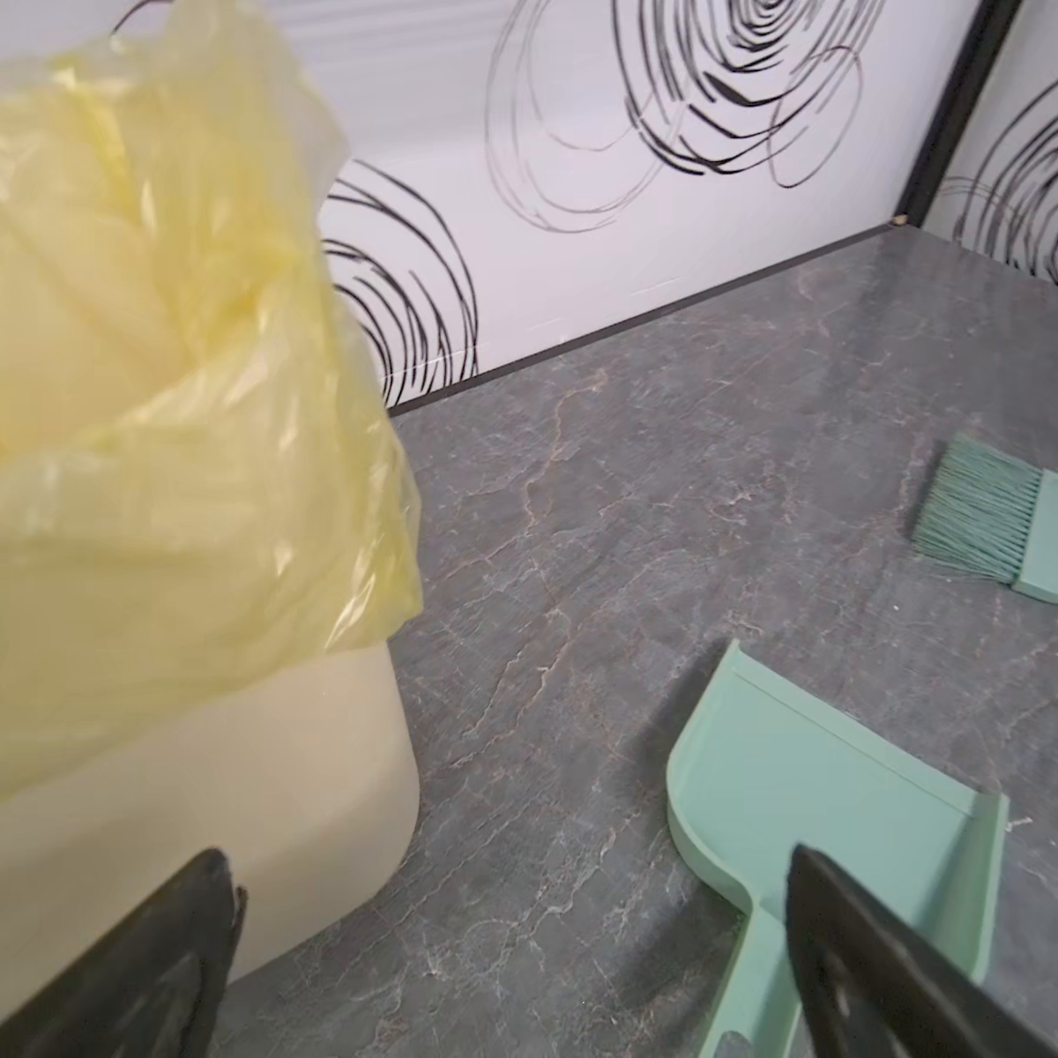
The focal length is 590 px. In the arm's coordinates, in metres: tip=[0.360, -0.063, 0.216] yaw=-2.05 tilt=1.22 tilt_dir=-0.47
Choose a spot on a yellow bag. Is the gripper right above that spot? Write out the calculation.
Yellow bag: at (44, 497)
Spot straight below the gripper: (526, 1035)
Gap right in the picture ≈ -0.061 m
Gap up in the picture ≈ 0.033 m
Picture right, in the arm's axes = (cos(yaw), sin(yaw)) = (cos(-2.05), sin(-2.05)) = (-0.461, -0.887)
Picture up, in the arm's axes = (-sin(yaw), cos(yaw)) = (0.887, -0.461)
Move = gap right * picture right + gap up * picture up = -0.061 * (-0.461, -0.887) + 0.033 * (0.887, -0.461) = (0.057, 0.039) m
New position = tip + move = (0.360, -0.063) + (0.057, 0.039) = (0.417, -0.024) m
Length of the move = sqrt(0.057^2 + 0.039^2) = 0.069 m
Lined up (within 0.02 m)? 0.069 >= 0.02, so no
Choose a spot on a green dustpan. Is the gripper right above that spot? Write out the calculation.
Green dustpan: at (778, 777)
Spot straight below the gripper: (526, 1035)
Gap right in the picture ≈ 0.136 m
Gap up in the picture ≈ 0.098 m
Picture right, in the arm's axes = (cos(yaw), sin(yaw)) = (cos(-2.05), sin(-2.05)) = (-0.461, -0.887)
Picture up, in the arm's axes = (-sin(yaw), cos(yaw)) = (0.887, -0.461)
Move = gap right * picture right + gap up * picture up = 0.136 * (-0.461, -0.887) + 0.098 * (0.887, -0.461) = (0.024, -0.166) m
New position = tip + move = (0.360, -0.063) + (0.024, -0.166) = (0.384, -0.229) m
Length of the move = sqrt(0.024^2 + (-0.166)^2) = 0.168 m
Lined up (within 0.02 m)? 0.168 >= 0.02, so no
